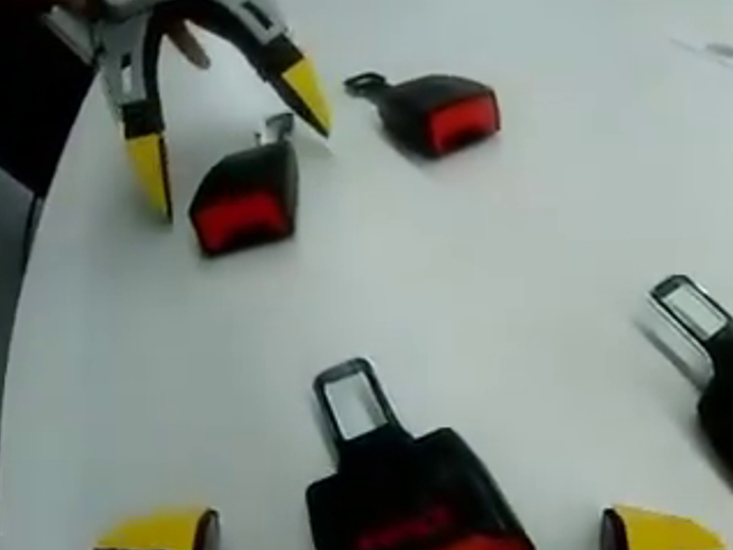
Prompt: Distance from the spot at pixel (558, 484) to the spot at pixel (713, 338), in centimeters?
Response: 7.2 centimeters

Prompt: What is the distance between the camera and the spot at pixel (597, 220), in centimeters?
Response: 21.1 centimeters

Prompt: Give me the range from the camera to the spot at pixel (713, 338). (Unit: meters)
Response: 0.132 meters

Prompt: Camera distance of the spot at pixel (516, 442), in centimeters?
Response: 14.3 centimeters

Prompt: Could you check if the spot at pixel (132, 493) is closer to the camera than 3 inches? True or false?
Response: false

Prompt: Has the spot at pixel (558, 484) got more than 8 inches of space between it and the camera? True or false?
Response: false

